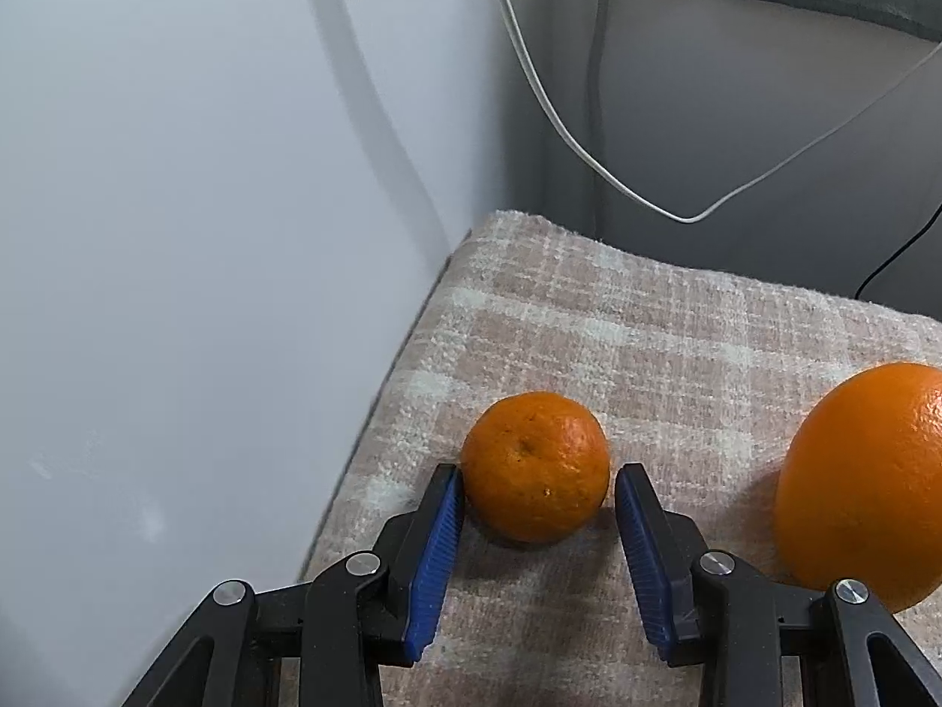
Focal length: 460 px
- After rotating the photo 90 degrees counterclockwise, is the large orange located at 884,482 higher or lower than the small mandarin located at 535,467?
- Higher
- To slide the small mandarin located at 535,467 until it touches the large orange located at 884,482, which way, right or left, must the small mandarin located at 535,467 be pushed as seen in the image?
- Right
